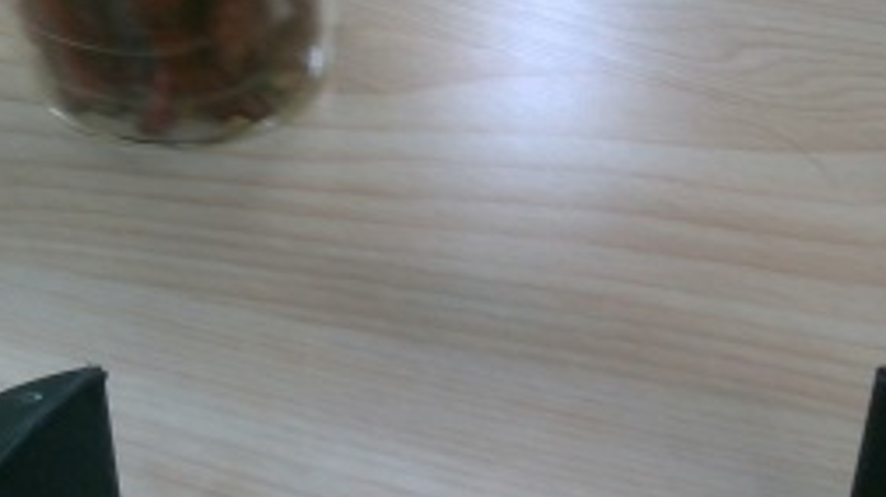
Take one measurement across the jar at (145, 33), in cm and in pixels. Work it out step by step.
True size ≈ 5.6 cm
Opposite edges: (26, 33), (327, 33)
Size in the image = 327 - 26 = 301 px
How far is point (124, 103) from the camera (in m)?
0.142
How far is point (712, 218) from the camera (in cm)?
15.5
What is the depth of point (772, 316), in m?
0.143
